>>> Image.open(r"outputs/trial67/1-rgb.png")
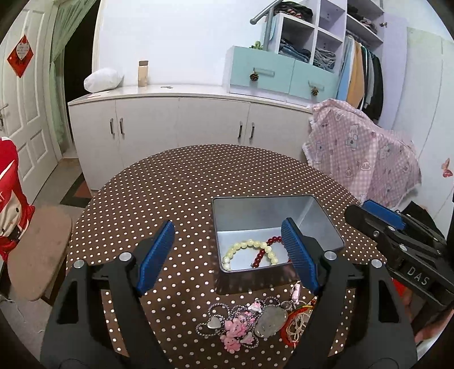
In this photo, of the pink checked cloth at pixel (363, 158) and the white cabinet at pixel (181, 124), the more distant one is the white cabinet.
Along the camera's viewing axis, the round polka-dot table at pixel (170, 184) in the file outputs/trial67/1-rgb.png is 30.8 cm out.
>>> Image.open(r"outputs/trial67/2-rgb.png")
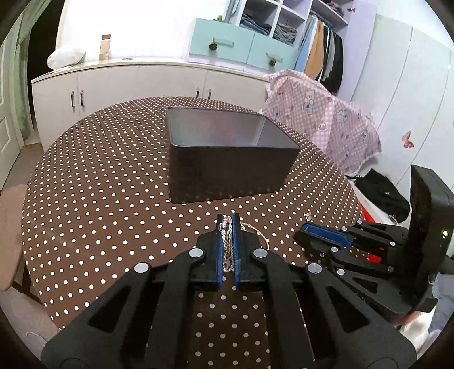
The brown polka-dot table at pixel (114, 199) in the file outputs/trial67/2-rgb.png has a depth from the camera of 15.1 cm.
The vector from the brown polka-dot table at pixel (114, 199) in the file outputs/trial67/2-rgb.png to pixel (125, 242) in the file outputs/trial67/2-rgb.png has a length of 5.2 cm.
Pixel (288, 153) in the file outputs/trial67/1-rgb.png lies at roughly 107.3 cm from the camera.
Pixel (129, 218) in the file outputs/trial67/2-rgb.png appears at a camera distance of 14.1 cm.
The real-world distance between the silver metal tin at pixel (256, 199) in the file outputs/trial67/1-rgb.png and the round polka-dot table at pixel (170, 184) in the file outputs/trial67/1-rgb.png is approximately 17.1 cm.
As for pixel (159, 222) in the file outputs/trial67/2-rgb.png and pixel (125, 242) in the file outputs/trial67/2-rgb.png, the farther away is pixel (159, 222) in the file outputs/trial67/2-rgb.png.
